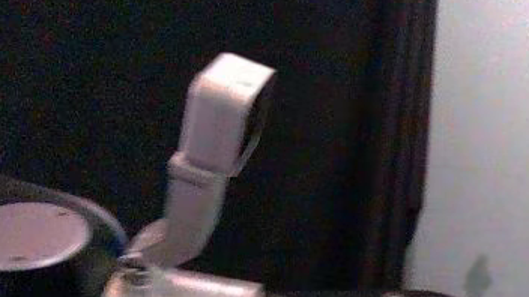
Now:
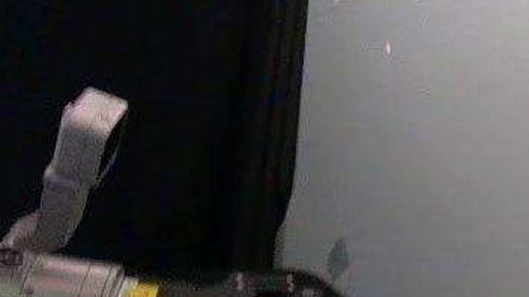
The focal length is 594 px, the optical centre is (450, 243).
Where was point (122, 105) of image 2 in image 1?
[266, 70]
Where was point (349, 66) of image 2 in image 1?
[486, 64]
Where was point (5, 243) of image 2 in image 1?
[129, 255]
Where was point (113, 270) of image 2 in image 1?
[250, 290]
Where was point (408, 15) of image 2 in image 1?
out of view
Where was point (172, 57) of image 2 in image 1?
[300, 69]
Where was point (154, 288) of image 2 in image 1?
out of view
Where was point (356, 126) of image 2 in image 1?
[497, 129]
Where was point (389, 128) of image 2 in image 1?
out of view
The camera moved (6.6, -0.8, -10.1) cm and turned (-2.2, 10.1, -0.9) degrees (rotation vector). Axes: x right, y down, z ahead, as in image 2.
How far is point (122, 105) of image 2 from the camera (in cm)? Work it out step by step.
In image 1: (266, 70)
Lens distortion: small
Without the rotation = (266, 70) rotated by (2.2, -10.1, 0.9) degrees = (143, 27)
Parallax in y = 27 − 105 = -78 px
Pixels from centre = 27 − 243 = -216 px
Depth = (focal length × move down − pixels from centre × move ahead) ÷ parallax = (594 × (-0.8) − (-216) × (-10.1)) ÷ (-78) = (-475.2 − 2181.6) ÷ (-78) = -2656.8 ÷ (-78) = 34.1 cm
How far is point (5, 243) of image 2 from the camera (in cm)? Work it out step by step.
In image 1: (129, 255)
Lens distortion: too large to triangulate
Depth by eye ≈ 36.9 cm
